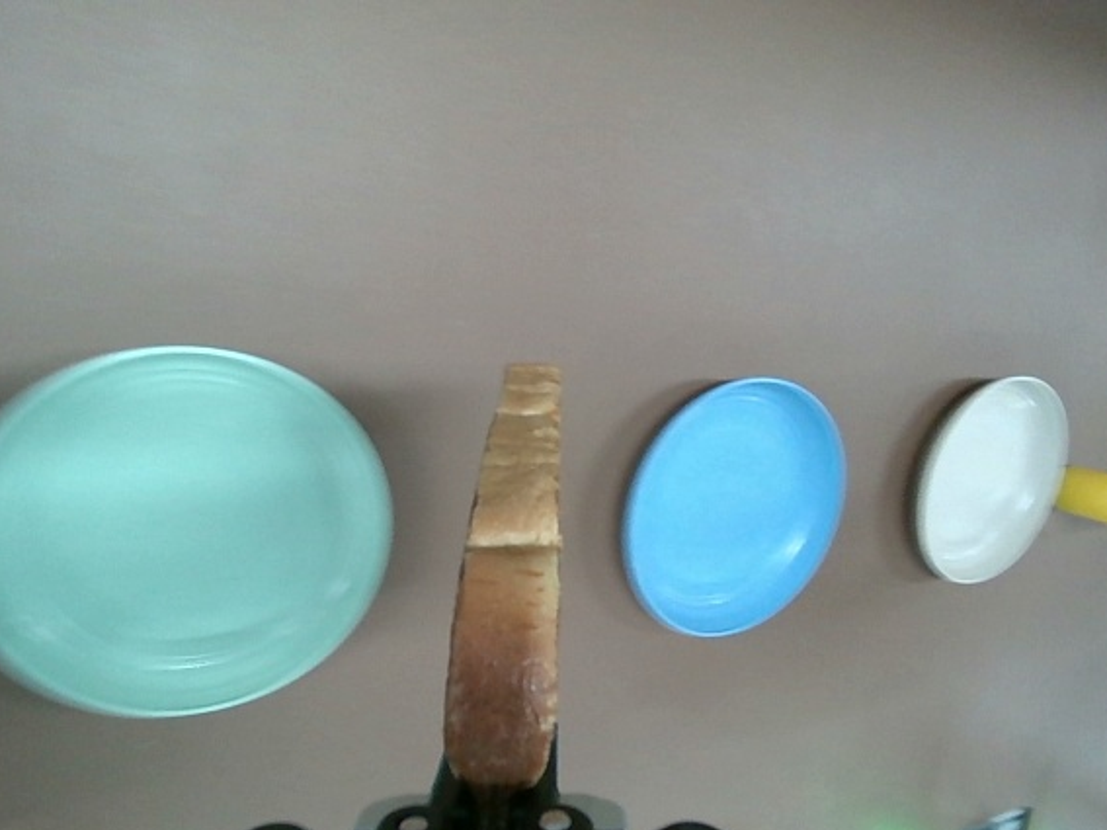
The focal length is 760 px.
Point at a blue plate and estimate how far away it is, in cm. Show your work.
Pixel: (740, 483)
Edge pixels: (673, 628), (795, 385)
Apparent size = sqrt((795 - 673)^2 + (628 - 385)^2) = 272 px
Actual size ≈ 19.7 cm
Depth = focal length * actual size / apparent size = 760 * 19.7 / 272 = 55.0 cm
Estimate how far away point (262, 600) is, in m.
0.433
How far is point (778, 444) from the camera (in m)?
0.575
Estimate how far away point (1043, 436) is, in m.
0.715
